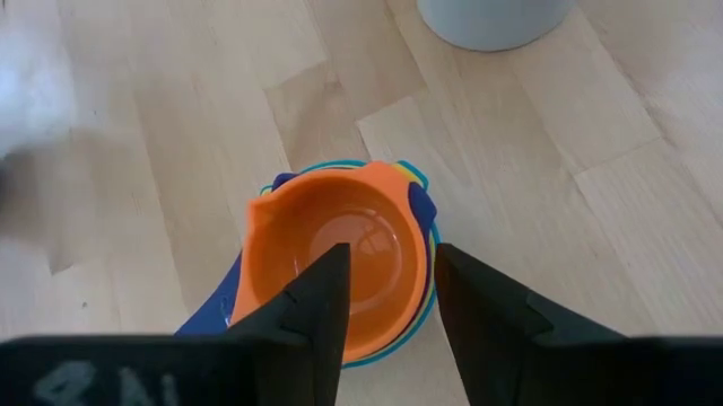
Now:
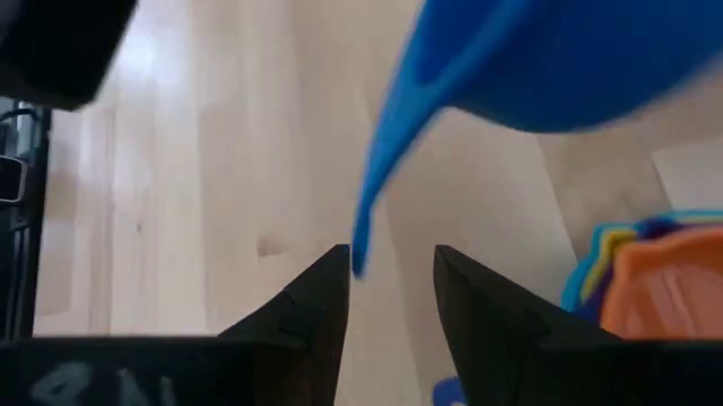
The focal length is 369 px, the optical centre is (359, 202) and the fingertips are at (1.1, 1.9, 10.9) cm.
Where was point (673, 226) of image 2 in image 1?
[288, 176]
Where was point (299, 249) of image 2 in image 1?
[87, 261]
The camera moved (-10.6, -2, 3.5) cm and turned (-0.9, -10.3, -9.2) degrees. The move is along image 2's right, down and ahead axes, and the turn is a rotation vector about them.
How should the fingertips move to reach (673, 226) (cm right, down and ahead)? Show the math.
Match in image 1: (288, 176)
Lens distortion: small
With the camera's turn undone = (288, 176) rotated by (0.9, 10.3, 9.2) degrees = (360, 165)
Disparity in x = 360 - 673 = -313 px
Pixels from centre = 360 - 359 = 1 px
Depth = (focal length * move right - pixels from centre * move ahead) / disparity = (369 * (-10.6) - 1 * 3.5) / (-313) = (-3911.4 - 3.5) / (-313) = -3914.9 / (-313) = 12.5 cm
Right of the camera ~ 10.8 cm
Down from the camera ~ 0.8 cm
Offset = (right, down, depth) - fingertips = (10.8, 0.8, 12.5) - (1.1, 1.9, 10.9) = (9.7, -1.1, 1.6) cm
If I closed now, would that point be between the fingertips? no
